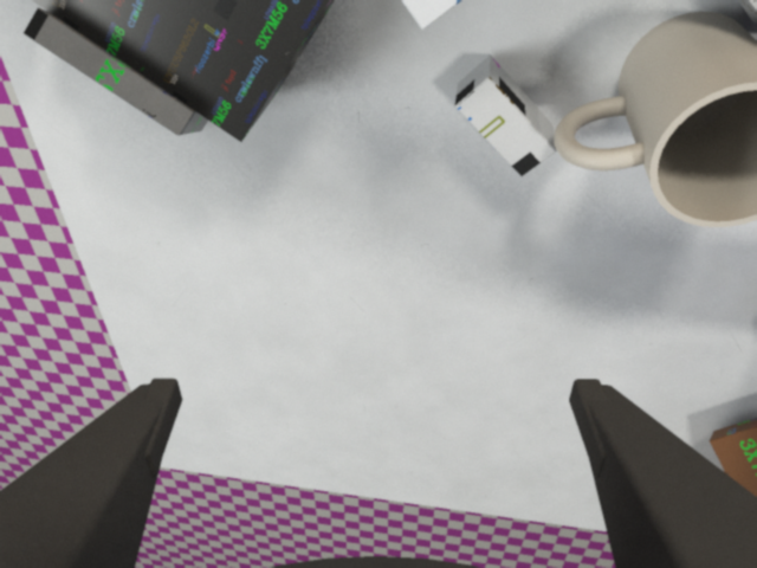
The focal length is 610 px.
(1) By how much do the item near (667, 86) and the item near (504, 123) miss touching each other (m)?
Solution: 0.008 m.
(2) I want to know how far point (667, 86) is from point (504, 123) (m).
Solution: 0.080 m.
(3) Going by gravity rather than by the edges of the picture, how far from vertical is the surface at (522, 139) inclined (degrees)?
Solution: 90°.
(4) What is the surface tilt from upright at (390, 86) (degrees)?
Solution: 90°.
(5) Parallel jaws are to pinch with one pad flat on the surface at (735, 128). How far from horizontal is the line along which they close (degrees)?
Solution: 0°.
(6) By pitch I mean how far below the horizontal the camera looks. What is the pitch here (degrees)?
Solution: 50°.
